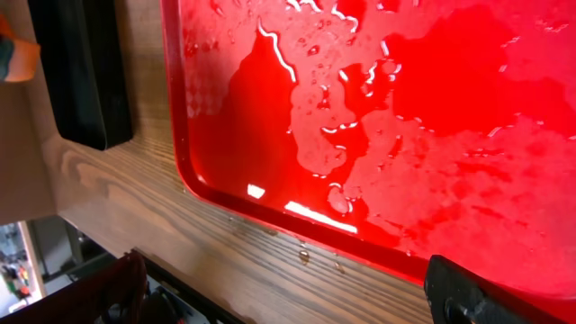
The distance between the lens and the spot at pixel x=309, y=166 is 0.274 m.
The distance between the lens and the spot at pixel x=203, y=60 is 0.317 m.
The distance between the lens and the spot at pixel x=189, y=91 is 0.342 m.
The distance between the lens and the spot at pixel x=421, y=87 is 0.204 m.
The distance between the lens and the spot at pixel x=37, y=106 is 0.650 m.
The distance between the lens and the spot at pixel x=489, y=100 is 0.184 m.
